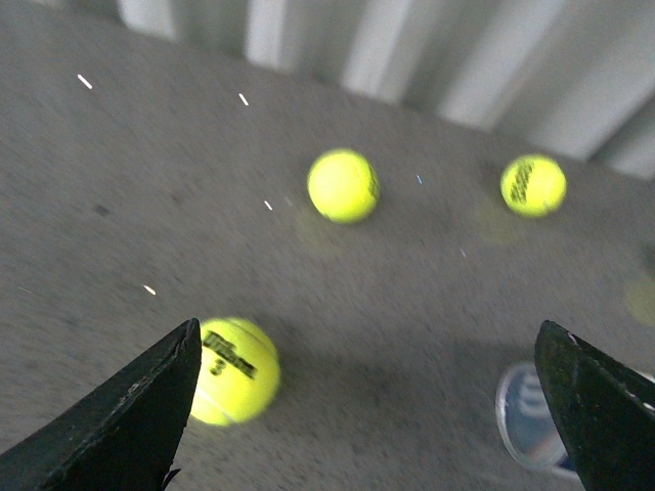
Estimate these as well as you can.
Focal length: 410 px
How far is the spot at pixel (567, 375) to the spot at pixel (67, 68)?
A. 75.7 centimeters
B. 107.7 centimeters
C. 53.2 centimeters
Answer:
C. 53.2 centimeters
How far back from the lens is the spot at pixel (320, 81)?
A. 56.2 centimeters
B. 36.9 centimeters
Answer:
A. 56.2 centimeters
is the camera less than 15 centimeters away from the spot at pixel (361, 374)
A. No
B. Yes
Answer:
A. No
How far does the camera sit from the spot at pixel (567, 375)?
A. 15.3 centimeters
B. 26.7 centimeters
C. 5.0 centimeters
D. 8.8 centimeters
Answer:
D. 8.8 centimeters
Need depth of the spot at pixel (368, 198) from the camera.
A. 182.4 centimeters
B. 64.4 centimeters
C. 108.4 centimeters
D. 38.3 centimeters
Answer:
D. 38.3 centimeters
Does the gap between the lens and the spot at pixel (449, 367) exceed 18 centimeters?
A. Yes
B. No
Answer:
A. Yes
